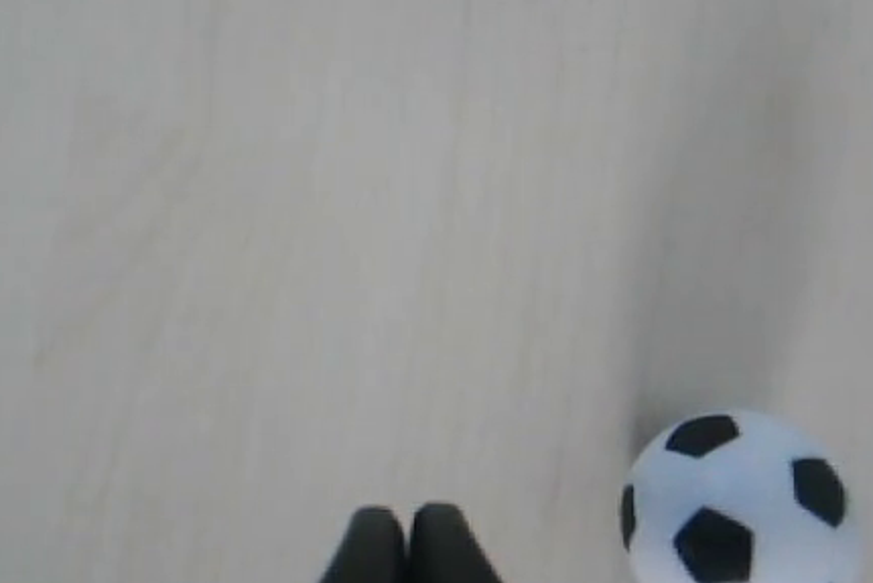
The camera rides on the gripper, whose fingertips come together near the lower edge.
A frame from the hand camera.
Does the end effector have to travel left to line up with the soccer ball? no
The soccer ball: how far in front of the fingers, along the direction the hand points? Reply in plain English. Close to 1.7 cm.
